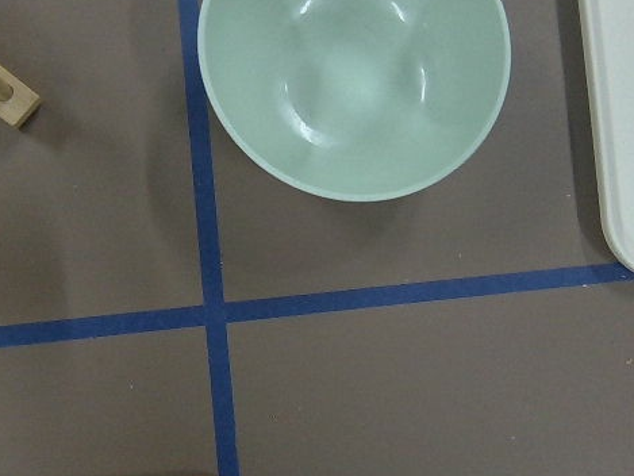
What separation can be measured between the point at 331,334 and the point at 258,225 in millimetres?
66

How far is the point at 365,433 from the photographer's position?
1.024 ft

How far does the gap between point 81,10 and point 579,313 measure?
295 millimetres

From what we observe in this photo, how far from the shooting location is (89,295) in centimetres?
30.2

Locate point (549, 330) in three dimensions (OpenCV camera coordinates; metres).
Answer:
(0.120, 0.048, 0.325)

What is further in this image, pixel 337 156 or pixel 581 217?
pixel 581 217

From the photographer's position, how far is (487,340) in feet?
1.054

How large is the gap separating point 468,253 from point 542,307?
4.8cm

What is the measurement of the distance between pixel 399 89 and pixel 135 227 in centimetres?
14.5

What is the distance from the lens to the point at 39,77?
0.997 feet

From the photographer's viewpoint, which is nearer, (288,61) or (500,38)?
(500,38)

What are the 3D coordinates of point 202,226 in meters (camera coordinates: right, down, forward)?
(-0.057, -0.006, 0.309)

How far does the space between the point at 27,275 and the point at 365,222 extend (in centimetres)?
16.6

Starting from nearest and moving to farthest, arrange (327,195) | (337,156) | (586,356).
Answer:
(327,195), (337,156), (586,356)

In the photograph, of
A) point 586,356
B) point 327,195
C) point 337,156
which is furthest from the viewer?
point 586,356

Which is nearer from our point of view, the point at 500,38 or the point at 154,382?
the point at 500,38

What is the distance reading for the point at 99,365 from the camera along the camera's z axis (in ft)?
0.987

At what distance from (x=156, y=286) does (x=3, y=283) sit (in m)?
0.072

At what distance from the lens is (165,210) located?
1.010ft

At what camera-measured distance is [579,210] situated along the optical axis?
12.96 inches

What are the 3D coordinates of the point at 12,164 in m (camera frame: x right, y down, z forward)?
(-0.147, -0.036, 0.301)

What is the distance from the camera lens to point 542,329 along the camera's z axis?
12.78 inches

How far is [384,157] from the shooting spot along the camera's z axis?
0.292 metres
